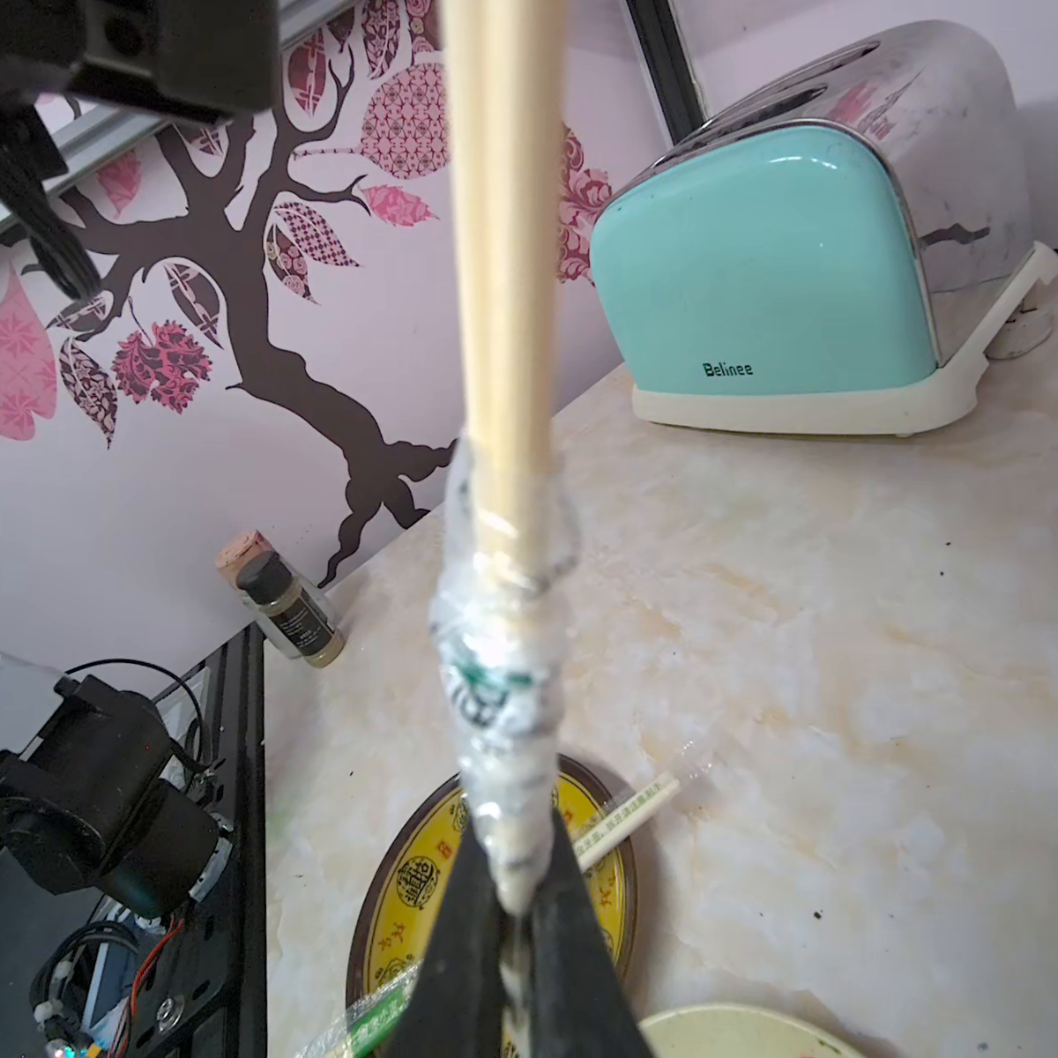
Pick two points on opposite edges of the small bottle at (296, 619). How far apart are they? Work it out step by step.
Actual size ≈ 11.2 cm
Edges: (255, 557), (327, 664)
Size in pixels = √((327 − 255)² + (664 − 557)²) = 129 px
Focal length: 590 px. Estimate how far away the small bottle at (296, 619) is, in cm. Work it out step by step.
Distance from the camera = focal length × actual size / size in pixels = 590 × 11.2 / 129 = 51.2 cm
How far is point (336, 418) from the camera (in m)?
0.671
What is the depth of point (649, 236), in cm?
42.8
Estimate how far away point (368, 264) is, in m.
0.639
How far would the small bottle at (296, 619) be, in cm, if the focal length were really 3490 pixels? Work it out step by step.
Distance from the camera = focal length × actual size / size in pixels = 3490 × 11.2 / 129 = 303.0 cm
